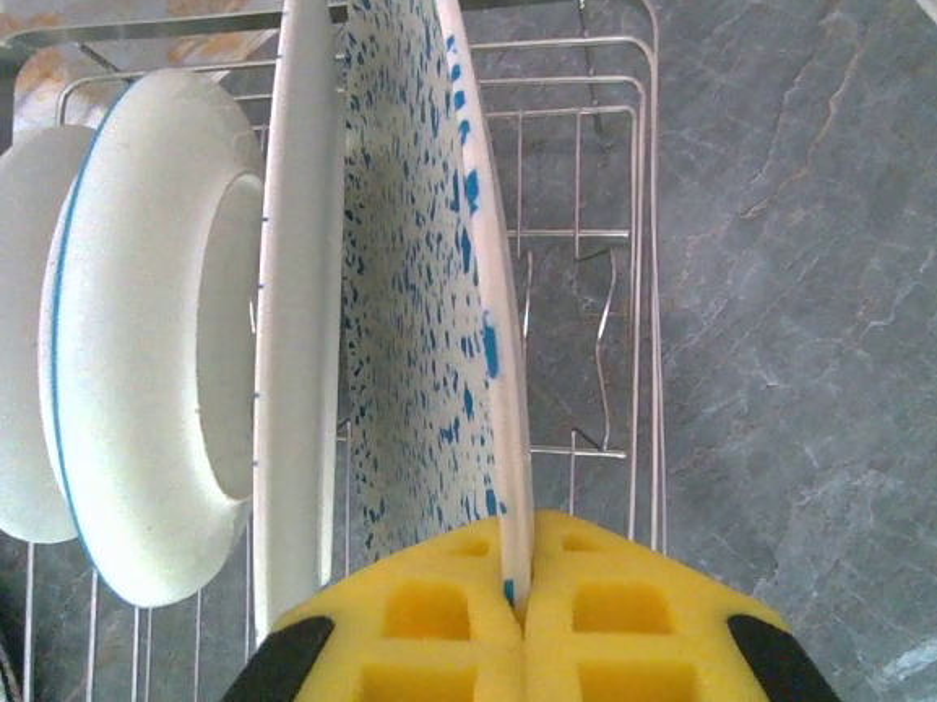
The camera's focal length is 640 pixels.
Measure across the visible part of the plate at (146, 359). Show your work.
Physical size ≈ 17.3 cm
Edge pixels: (138, 604), (158, 72)
Size in pixels = √((158 − 138)² + (604 − 72)²) = 532 px
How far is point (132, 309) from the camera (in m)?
0.174
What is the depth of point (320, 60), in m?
0.153
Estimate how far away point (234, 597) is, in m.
0.376
